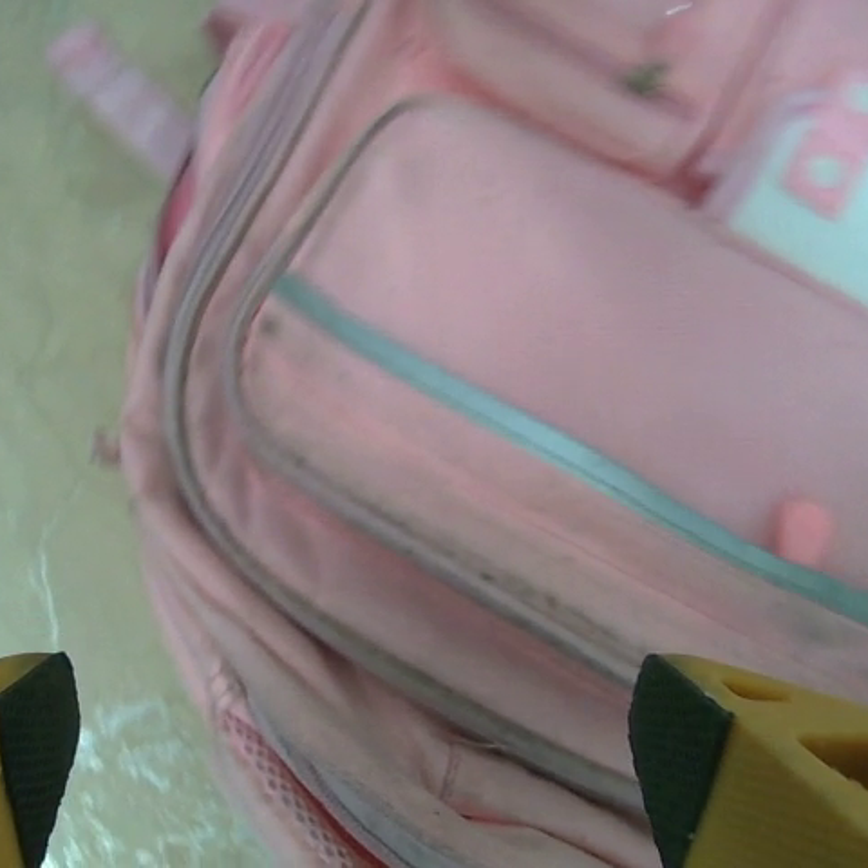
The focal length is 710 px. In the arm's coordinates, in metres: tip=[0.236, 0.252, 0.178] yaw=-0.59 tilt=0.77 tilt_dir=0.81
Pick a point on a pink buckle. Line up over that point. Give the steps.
Pink buckle: at (856, 116)
Going straight down, the gripper lands at: (294, 664)
Offset right in the image ~ 0.199 m
Offset up in the image ~ 0.190 m
Image right, in the arm's axes = (cos(yaw), sin(yaw)) = (cos(-0.59), sin(-0.59)) = (0.831, -0.556)
Image up, in the arm's axes = (-sin(yaw), cos(yaw)) = (0.556, 0.831)
Move = offset right * image right + offset up * image up = 0.199 * (0.831, -0.556) + 0.190 * (0.556, 0.831) = (0.271, 0.047) m
New position = tip + move = (0.236, 0.252) + (0.271, 0.047) = (0.507, 0.299) m
Length of the move = sqrt(0.271**2 + 0.047**2) = 0.275 m
Already lined up (within 0.02 m)? 0.275 >= 0.02, so no
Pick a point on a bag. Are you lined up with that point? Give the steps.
Bag: at (530, 353)
Going straight down, the gripper lands at: (294, 664)
Offset right in the image ~ 0.071 m
Offset up in the image ~ 0.091 m
Image right, in the arm's axes = (cos(yaw), sin(yaw)) = (cos(-0.59), sin(-0.59)) = (0.831, -0.556)
Image up, in the arm's axes = (-sin(yaw), cos(yaw)) = (0.556, 0.831)
Move = offset right * image right + offset up * image up = 0.071 * (0.831, -0.556) + 0.091 * (0.556, 0.831) = (0.110, 0.036) m
New position = tip + move = (0.236, 0.252) + (0.110, 0.036) = (0.346, 0.288) m
Length of the move = sqrt(0.110**2 + 0.036**2) = 0.116 m
Lined up (within 0.02 m)? 0.116 >= 0.02, so no
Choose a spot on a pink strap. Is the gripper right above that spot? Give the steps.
Pink strap: at (141, 116)
Going straight down, the gripper lands at: (294, 664)
Offset right in the image ~ -0.064 m
Offset up in the image ~ 0.213 m
Image right, in the arm's axes = (cos(yaw), sin(yaw)) = (cos(-0.59), sin(-0.59)) = (0.831, -0.556)
Image up, in the arm's axes = (-sin(yaw), cos(yaw)) = (0.556, 0.831)
Move = offset right * image right + offset up * image up = -0.064 * (0.831, -0.556) + 0.213 * (0.556, 0.831) = (0.065, 0.213) m
New position = tip + move = (0.236, 0.252) + (0.065, 0.213) = (0.301, 0.465) m
Length of the move = sqrt(0.065**2 + 0.213**2) = 0.223 m
Lined up (within 0.02 m)? 0.223 >= 0.02, so no
